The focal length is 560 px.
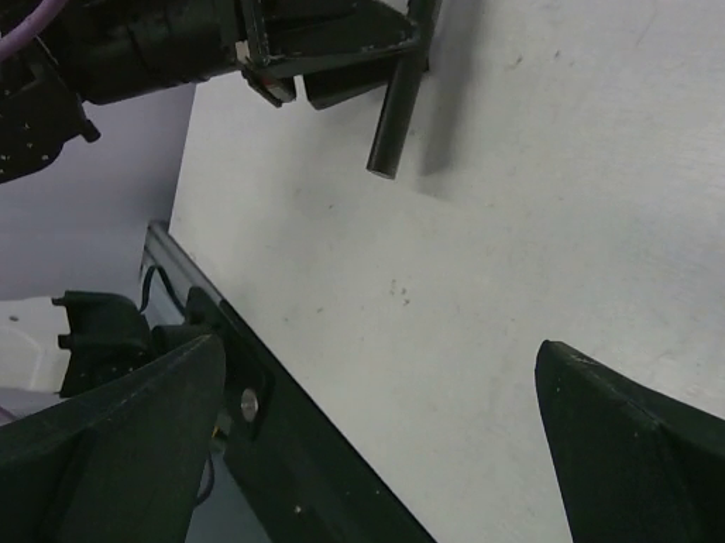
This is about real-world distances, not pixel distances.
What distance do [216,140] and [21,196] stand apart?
0.256 metres

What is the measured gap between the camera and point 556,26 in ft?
0.898

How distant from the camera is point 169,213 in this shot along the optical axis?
2.526 ft

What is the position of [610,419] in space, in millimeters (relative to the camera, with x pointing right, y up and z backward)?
(45, -27, -98)

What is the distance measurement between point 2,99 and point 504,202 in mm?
271

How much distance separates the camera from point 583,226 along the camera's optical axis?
0.835 ft

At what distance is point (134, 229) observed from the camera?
75.6 centimetres

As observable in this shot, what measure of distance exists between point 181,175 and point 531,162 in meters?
0.521

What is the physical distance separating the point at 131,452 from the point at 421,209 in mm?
268

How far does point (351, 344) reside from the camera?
1.286ft

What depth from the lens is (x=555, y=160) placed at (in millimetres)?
269

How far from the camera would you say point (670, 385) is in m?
0.218

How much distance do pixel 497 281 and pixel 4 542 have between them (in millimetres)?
256

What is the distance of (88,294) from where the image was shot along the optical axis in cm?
48.4

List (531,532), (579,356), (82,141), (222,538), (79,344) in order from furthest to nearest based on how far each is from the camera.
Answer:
(82,141), (222,538), (79,344), (531,532), (579,356)

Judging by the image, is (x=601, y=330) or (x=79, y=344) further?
(x=79, y=344)

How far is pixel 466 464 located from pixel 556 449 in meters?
0.184

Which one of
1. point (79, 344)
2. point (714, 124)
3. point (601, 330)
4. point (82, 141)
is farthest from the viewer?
point (82, 141)

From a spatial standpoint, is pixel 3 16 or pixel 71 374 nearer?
pixel 3 16

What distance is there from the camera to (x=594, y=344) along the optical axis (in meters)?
0.246

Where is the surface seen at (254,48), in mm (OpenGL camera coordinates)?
(-54, 112, -283)

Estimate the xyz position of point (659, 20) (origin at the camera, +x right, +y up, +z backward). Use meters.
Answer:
(0.127, 0.108, -0.232)

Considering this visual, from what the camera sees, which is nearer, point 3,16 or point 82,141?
point 3,16
